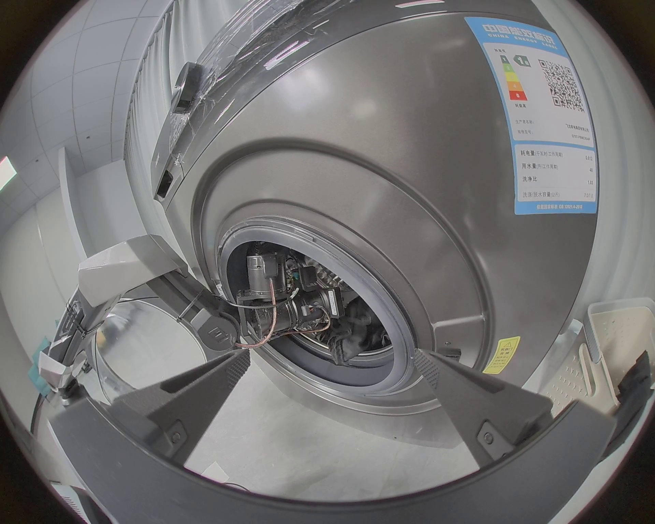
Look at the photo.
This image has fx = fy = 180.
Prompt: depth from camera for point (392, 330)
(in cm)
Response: 15.1cm

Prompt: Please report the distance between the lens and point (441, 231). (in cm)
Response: 9.4cm

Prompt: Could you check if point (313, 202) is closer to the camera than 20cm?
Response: yes

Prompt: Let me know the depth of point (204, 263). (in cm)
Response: 30.5cm

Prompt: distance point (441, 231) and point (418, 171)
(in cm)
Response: 3.8cm

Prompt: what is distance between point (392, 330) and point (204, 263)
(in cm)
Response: 34.2cm

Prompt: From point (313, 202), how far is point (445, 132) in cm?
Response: 9.7cm

